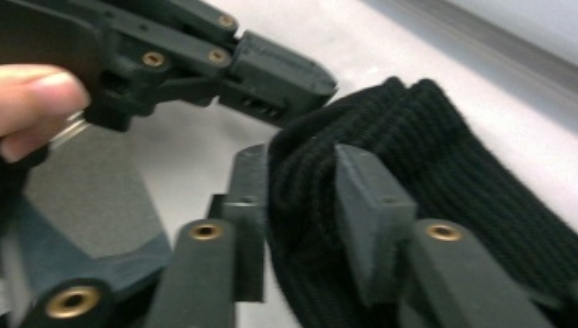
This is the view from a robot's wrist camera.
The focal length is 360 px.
(1) If I drew a straight line from the point at 155,38 to the sock at pixel 450,168, how long would it be? No need to be exact.
Solution: 10 cm.
(2) Which has more distance from the camera: the point at 242,109 or the point at 308,224?
Solution: The point at 242,109.
(3) i need the depth for the point at 155,38
No need to be exact.
Solution: 10 cm.
(4) Tell me how far into the scene the sock at pixel 450,168 sits, measured from the camera. No need to be exact.
Solution: 11 cm.
(5) Quick sanity check: the point at 547,61 more than 20 cm out from the camera? (yes/no)
Solution: No.
